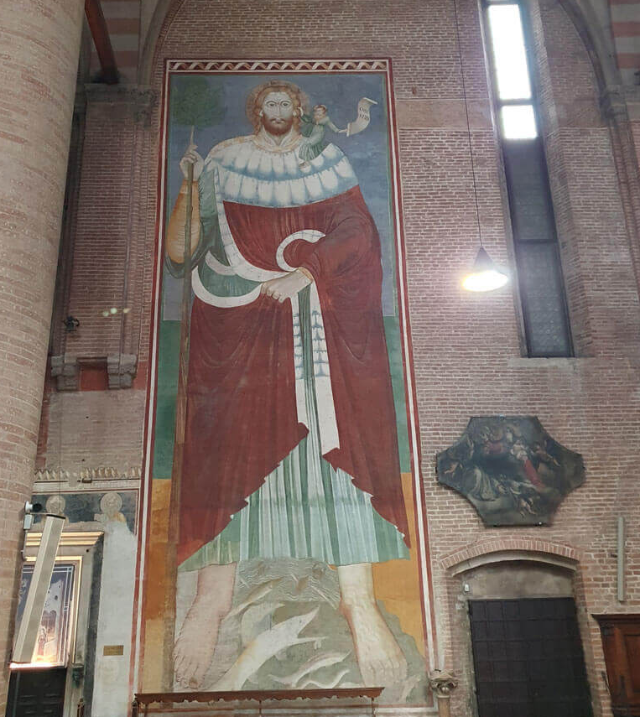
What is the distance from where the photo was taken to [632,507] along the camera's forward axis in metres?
9.73

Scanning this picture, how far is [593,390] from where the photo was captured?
10.3 m

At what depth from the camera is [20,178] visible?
7.12 meters

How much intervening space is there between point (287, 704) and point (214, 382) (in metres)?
4.03

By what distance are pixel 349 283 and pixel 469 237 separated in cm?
188

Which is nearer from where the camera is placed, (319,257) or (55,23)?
(55,23)

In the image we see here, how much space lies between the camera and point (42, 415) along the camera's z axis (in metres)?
9.92

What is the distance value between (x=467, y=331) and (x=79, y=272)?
5.39 meters

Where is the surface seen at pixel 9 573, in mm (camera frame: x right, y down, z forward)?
(-2597, 1797, 6347)

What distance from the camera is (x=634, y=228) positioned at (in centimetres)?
1113

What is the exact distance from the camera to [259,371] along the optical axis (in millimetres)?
10205

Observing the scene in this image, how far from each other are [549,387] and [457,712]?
425 cm

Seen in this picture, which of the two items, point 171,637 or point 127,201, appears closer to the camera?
point 171,637

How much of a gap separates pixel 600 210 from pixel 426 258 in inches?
108

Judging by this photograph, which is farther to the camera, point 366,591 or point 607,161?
point 607,161

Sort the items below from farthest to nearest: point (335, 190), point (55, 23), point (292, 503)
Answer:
point (335, 190)
point (292, 503)
point (55, 23)

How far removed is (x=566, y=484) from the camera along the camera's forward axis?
32.0ft

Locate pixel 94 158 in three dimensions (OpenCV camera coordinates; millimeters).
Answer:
(-3287, -2920, 11135)

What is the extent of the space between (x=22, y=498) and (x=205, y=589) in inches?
125

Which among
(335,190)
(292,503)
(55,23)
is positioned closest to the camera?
(55,23)

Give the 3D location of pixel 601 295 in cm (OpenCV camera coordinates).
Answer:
(394, -88, 1078)

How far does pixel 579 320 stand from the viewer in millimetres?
10820

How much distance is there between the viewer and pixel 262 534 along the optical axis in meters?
9.36
